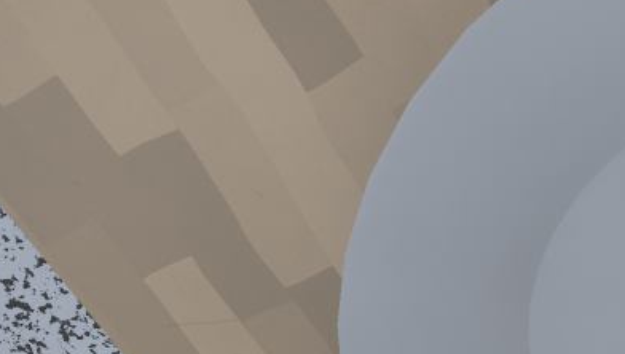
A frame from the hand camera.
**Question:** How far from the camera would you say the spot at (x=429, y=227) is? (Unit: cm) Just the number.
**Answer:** 15.1

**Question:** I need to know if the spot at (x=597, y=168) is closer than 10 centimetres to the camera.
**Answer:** no

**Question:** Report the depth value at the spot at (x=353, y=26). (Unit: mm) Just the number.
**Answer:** 153

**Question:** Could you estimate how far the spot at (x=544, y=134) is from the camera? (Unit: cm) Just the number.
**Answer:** 14.4

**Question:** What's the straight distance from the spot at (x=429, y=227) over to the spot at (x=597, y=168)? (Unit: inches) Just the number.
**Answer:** 1.4

